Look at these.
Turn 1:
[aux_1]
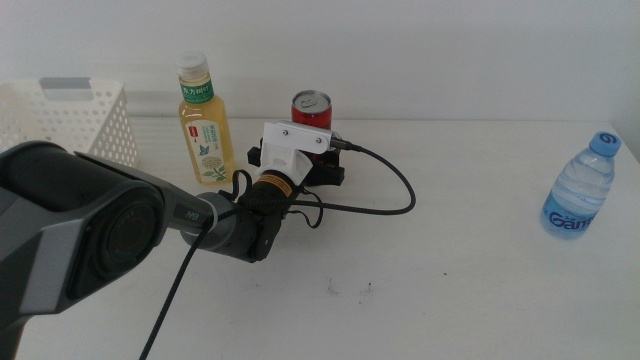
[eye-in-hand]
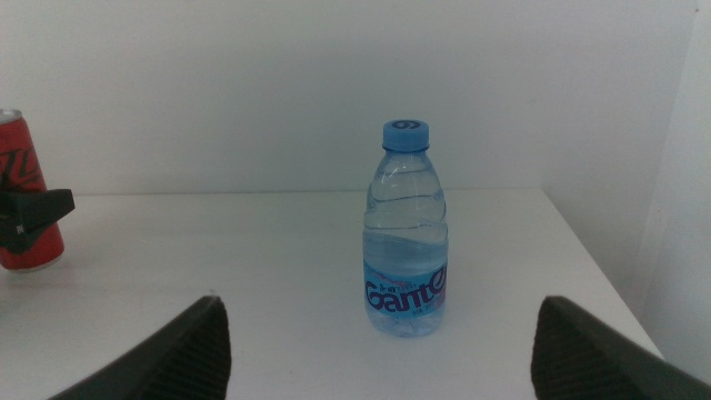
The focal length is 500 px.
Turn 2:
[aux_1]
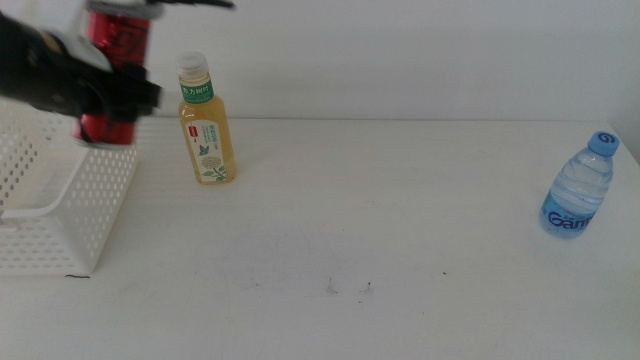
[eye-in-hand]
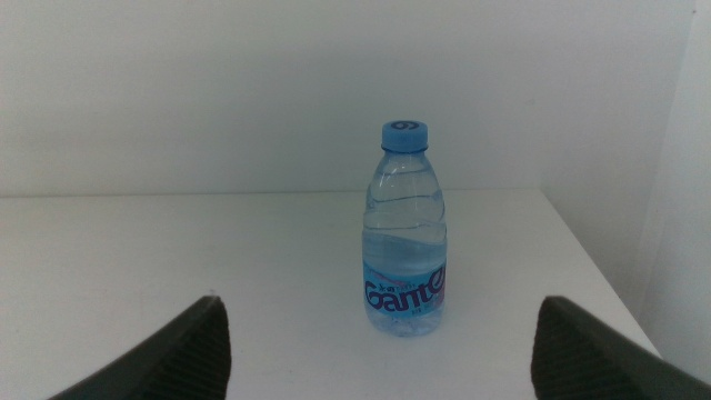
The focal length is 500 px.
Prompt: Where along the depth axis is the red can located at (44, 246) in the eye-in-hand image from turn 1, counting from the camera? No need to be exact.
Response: Somewhere near 49cm.

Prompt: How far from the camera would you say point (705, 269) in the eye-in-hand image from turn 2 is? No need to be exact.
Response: That's 52cm.

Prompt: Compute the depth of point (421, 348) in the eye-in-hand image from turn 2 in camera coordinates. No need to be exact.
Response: I'd say 38cm.

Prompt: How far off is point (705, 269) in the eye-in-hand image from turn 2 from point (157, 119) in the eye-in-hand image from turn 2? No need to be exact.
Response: Around 64cm, point to point.

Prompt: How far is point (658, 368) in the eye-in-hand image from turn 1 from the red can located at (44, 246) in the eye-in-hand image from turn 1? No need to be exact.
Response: About 54cm, straight-line.

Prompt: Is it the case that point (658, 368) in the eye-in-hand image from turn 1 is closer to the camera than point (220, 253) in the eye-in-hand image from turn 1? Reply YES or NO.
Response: YES.

